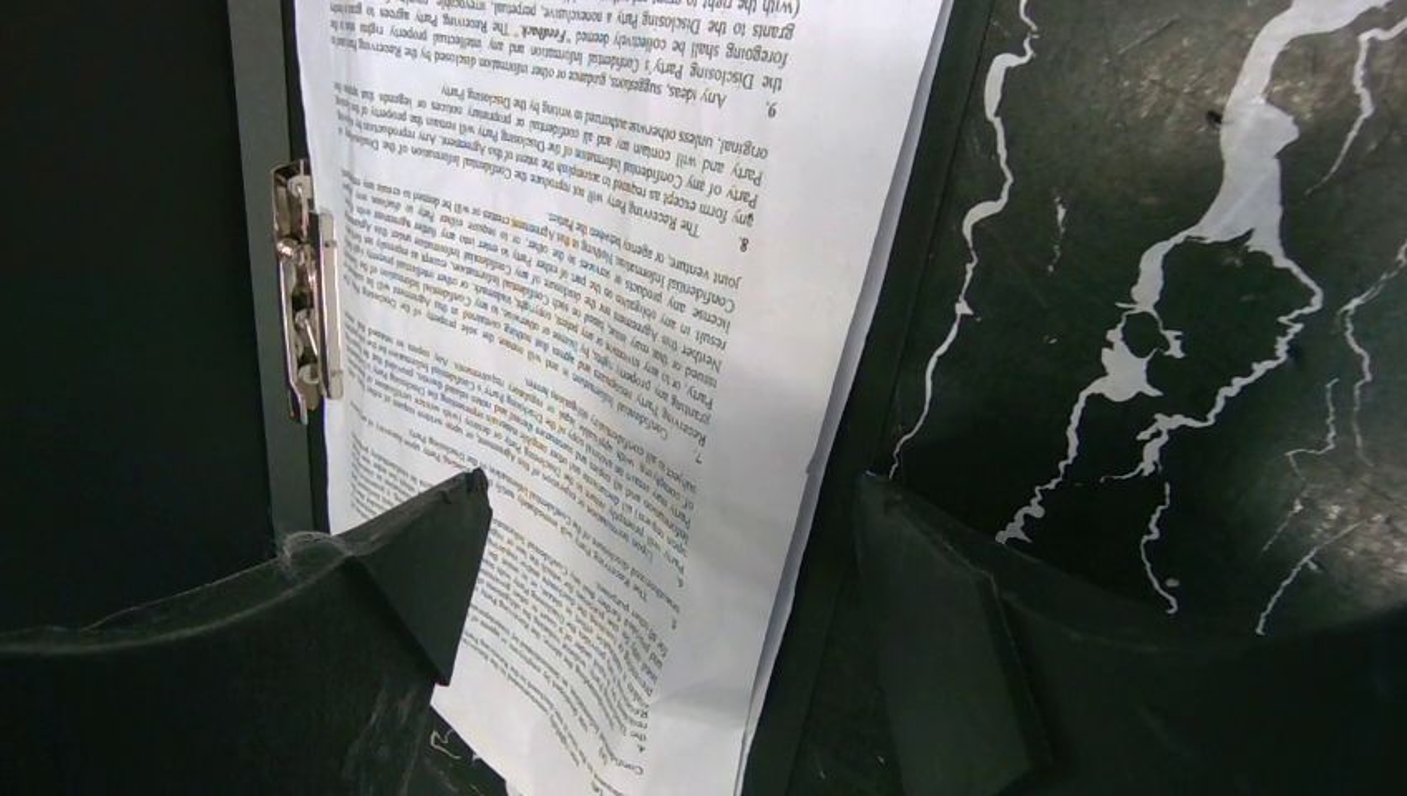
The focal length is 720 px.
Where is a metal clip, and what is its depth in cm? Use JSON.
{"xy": [306, 247], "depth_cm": 26.0}
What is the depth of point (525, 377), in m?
0.207
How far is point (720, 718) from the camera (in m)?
0.191
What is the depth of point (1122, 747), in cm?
5.8
